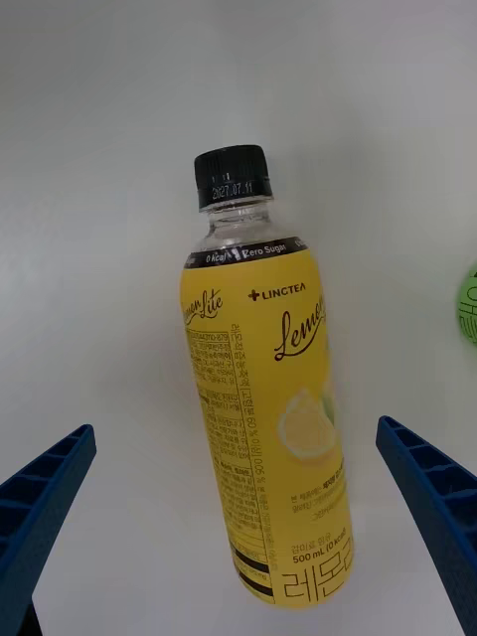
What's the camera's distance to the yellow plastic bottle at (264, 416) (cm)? 15.6
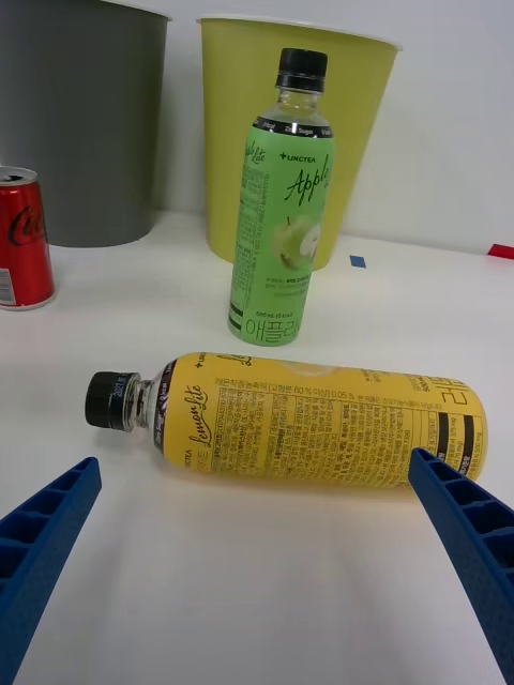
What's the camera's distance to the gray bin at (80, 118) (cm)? 40.7
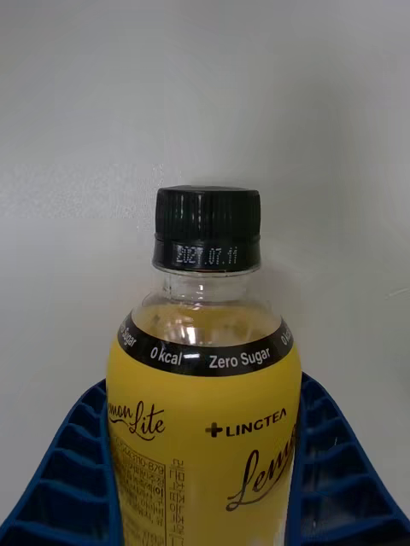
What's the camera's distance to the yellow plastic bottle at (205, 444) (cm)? 9.3
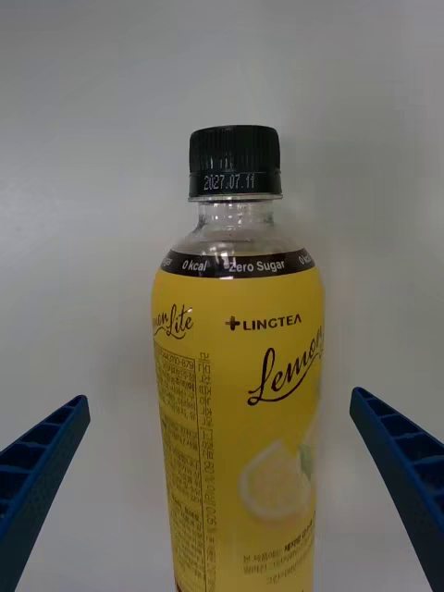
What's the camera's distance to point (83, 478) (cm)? 19.8
